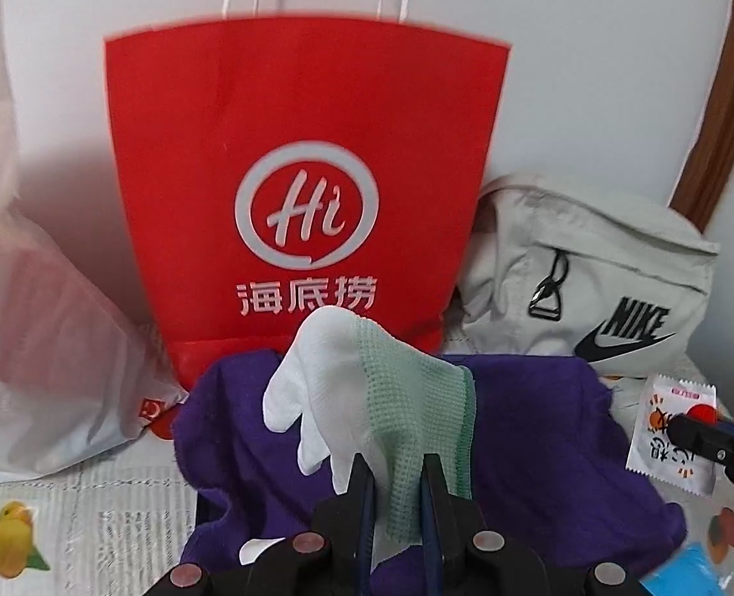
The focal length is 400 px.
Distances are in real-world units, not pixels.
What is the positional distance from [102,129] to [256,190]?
177 mm

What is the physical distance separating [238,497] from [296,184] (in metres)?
0.191

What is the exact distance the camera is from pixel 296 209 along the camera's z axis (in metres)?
0.229

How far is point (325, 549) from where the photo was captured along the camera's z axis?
6.5cm

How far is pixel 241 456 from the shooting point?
24.8 centimetres

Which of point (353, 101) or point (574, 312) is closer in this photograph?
point (353, 101)

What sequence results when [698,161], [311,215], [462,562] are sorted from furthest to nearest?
1. [698,161]
2. [311,215]
3. [462,562]

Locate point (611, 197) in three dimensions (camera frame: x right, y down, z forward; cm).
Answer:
(23.3, -10.8, 32.6)

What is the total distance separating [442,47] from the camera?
7.36 inches

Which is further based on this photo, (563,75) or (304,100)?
(563,75)

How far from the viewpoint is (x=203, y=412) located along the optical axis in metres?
0.239

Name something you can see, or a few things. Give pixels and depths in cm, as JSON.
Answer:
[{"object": "red bag", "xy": [305, 175], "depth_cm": 21.7}]

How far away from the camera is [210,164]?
0.201 metres

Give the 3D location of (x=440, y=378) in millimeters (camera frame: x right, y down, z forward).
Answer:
(24, 27, 129)

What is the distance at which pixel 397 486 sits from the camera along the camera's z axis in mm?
108

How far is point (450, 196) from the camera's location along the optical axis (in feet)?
0.809

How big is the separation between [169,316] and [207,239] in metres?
0.071

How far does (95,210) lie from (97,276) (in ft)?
0.209
